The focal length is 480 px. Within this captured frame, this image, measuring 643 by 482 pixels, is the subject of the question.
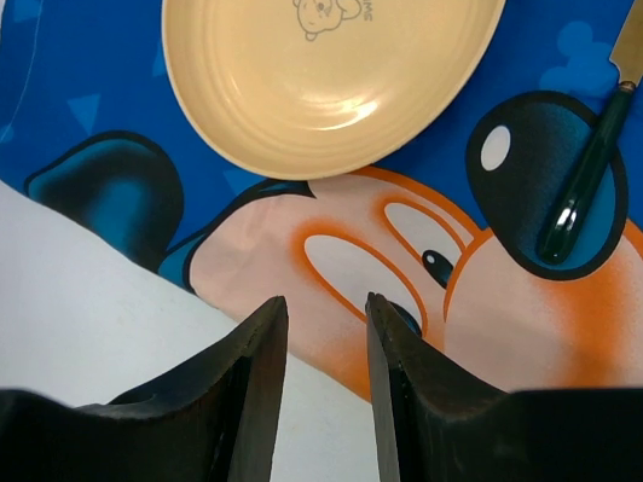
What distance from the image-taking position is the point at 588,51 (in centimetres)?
20.7

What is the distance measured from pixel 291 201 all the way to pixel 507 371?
146 mm

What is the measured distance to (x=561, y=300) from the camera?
0.710 feet

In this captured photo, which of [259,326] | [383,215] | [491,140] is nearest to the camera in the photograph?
[259,326]

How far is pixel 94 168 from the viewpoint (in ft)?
1.134

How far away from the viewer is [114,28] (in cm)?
33.4

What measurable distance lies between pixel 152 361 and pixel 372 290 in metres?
0.172

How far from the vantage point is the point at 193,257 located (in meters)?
0.297

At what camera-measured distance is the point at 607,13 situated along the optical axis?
203 millimetres

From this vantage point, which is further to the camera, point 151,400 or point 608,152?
point 608,152

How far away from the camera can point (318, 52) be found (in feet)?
0.864

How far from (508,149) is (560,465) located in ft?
0.711

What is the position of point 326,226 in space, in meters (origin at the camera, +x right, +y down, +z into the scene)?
(0.003, -0.008, 0.268)

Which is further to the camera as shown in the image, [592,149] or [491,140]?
[491,140]

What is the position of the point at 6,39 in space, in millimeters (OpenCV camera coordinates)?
(-250, -160, 388)

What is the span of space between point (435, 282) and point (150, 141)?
0.210 m

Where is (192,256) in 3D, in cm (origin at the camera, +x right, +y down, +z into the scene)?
(-7.9, 1.0, 29.8)

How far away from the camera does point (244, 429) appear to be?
0.086 metres

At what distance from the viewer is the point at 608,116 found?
0.203 metres

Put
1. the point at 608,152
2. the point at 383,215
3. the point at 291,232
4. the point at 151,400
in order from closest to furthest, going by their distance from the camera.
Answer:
the point at 151,400 → the point at 608,152 → the point at 383,215 → the point at 291,232

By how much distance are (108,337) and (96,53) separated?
20.3 centimetres

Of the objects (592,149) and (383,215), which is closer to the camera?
(592,149)

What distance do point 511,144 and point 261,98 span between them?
0.142 m
